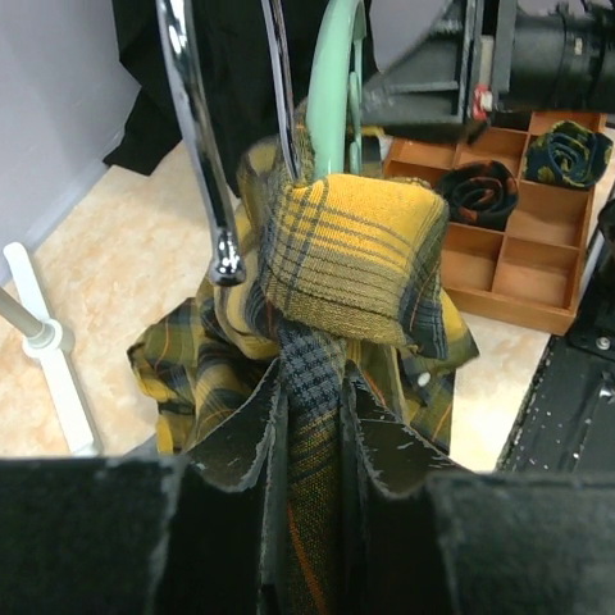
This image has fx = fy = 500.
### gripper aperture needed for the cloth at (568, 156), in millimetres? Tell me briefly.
Edge to edge, the cloth at (568, 156) spans 92 millimetres.

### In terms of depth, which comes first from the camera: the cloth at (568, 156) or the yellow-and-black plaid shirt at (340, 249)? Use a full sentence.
In this photo, of the cloth at (568, 156) and the yellow-and-black plaid shirt at (340, 249), the one closer to the camera is the yellow-and-black plaid shirt.

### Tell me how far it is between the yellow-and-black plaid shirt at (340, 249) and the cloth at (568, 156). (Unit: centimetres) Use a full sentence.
Measured in 3D, the distance from the yellow-and-black plaid shirt at (340, 249) to the cloth at (568, 156) is 63.5 centimetres.

